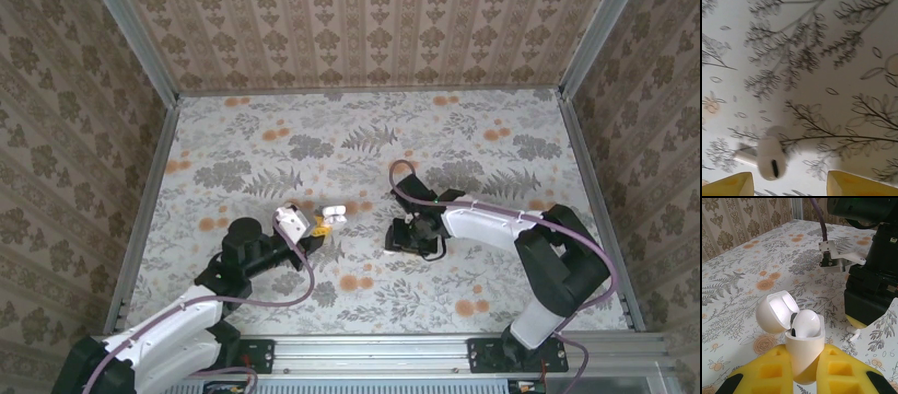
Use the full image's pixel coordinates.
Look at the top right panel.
How far ahead, along the approach direction, is the loose earbud at (769,158) from the gripper fingers? Tell me briefly.
0.010m in the pointing direction.
lateral/vertical alignment correction for the loose earbud at (769,158)
Tell me briefly.
I'd say 0.010m to the left and 0.005m up.
